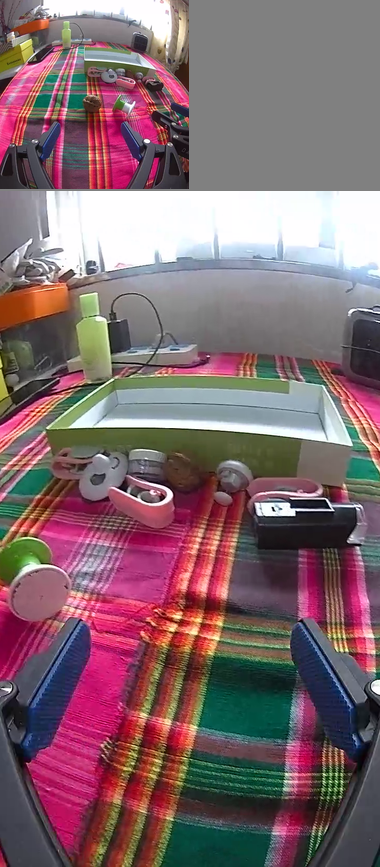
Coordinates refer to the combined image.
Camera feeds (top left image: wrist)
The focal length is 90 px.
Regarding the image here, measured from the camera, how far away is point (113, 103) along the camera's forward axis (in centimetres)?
17.3

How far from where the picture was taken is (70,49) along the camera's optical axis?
398 mm

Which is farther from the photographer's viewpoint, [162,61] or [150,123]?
[162,61]

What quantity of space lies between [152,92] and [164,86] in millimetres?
96

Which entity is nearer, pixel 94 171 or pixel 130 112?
pixel 94 171

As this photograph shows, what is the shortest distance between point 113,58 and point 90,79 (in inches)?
6.84

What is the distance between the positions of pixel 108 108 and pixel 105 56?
0.260 metres

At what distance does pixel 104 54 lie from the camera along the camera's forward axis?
0.342 meters

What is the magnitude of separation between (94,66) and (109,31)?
1.950 feet

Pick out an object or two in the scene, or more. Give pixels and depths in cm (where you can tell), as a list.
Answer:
- open green-and-white box (117, 66): 23.2 cm
- brown walnut (92, 105): 14.1 cm
- small heater (139, 42): 46.0 cm
- yellow-green box (10, 58)
- power strip (76, 41): 47.1 cm
- orange tray (32, 26)

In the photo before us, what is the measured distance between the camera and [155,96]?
0.198 metres

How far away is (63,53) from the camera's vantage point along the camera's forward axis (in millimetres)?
352

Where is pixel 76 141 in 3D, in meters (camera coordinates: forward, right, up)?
(0.115, -0.025, -0.068)

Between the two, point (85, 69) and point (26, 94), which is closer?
point (26, 94)

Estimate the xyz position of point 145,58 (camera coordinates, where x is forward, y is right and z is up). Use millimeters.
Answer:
(425, 292, 207)

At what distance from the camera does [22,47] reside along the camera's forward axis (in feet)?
0.828

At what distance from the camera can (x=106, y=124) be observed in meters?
0.138

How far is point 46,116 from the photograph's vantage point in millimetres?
138
